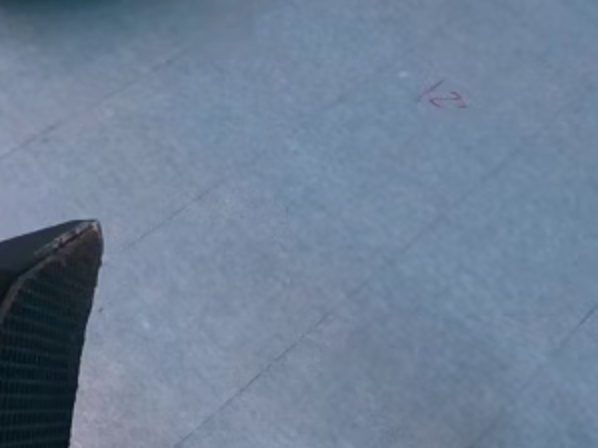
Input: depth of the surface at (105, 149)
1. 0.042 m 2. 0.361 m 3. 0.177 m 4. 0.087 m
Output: 3
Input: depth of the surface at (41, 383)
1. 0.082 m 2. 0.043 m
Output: 1
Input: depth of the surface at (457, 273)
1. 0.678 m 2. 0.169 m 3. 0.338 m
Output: 2
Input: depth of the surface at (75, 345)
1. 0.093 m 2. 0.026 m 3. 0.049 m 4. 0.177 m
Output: 1
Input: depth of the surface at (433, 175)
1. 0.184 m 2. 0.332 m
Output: 1
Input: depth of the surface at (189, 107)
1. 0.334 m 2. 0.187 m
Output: 2
